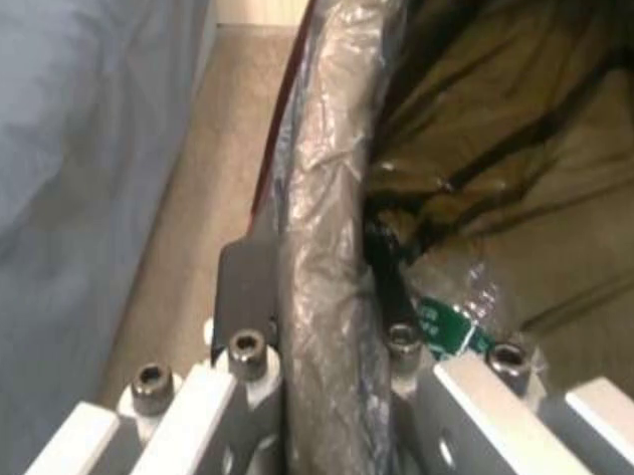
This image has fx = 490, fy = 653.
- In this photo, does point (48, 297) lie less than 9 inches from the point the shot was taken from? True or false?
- false
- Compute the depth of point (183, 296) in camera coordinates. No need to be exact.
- roughly 24 inches
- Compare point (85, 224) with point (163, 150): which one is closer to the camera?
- point (85, 224)
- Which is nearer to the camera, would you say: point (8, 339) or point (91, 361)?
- point (8, 339)
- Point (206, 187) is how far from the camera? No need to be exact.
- roughly 28 inches
